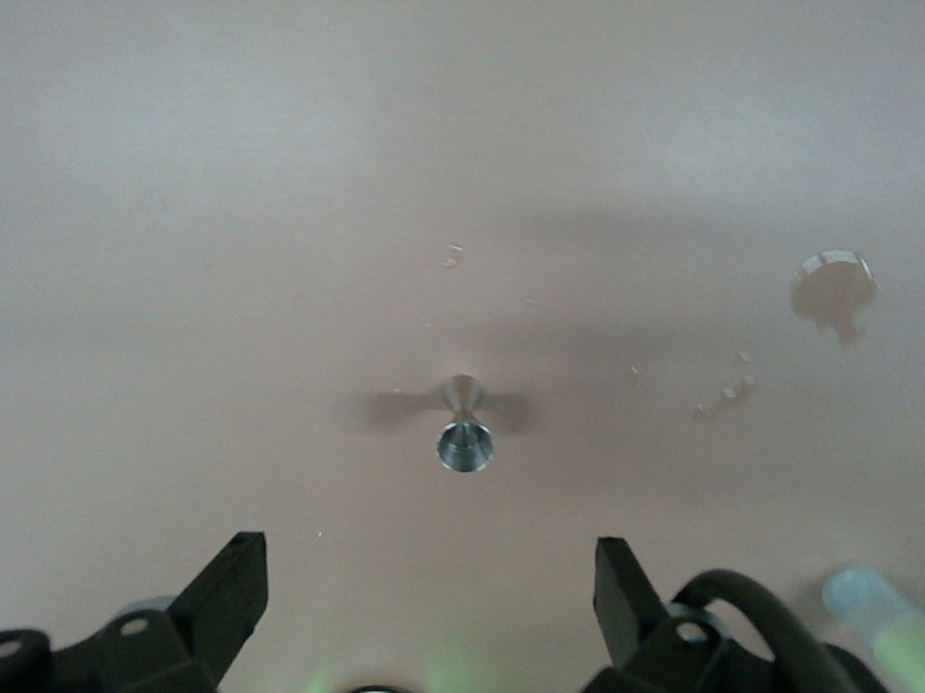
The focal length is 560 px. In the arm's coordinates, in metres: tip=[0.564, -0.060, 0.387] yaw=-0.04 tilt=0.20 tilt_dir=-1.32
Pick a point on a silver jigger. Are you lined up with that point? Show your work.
Silver jigger: at (467, 441)
Going straight down, the gripper lands at: (431, 305)
Offset right in the image ≈ 0.026 m
Offset up in the image ≈ -0.096 m
Image right, in the arm's axes = (cos(yaw), sin(yaw)) = (cos(-0.04), sin(-0.04)) = (0.999, -0.040)
Image up, in the arm's axes = (-sin(yaw), cos(yaw)) = (0.040, 0.999)
Move = offset right · image right + offset up · image up = 0.026 · (0.999, -0.040) + (-0.096) · (0.040, 0.999) = (0.022, -0.097) m
Target = tip + move = (0.564, -0.060) + (0.022, -0.097) = (0.586, -0.157) m
Length of the move = √(0.022² + (-0.097)²) = 0.099 m
Lined up (within 0.02 m)? 0.099 ≥ 0.02, so no
